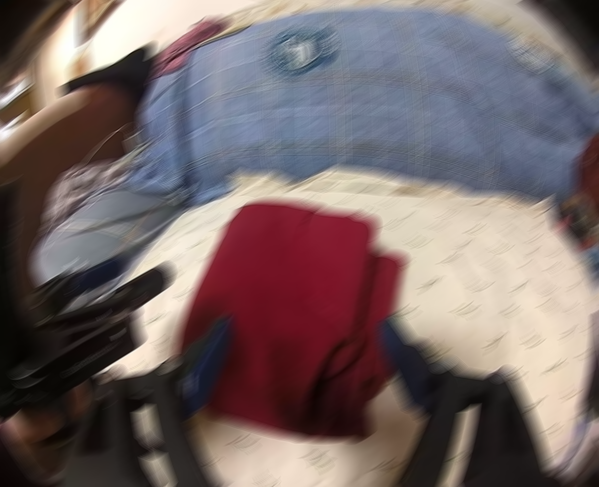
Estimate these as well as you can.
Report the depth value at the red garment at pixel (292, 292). about 21.9 centimetres
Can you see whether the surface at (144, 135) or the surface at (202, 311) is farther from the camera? the surface at (144, 135)
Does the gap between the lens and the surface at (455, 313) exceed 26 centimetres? no
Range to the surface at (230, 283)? about 22.6 centimetres
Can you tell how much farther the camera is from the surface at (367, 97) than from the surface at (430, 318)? about 14.9 centimetres
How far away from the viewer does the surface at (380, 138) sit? about 37.4 centimetres
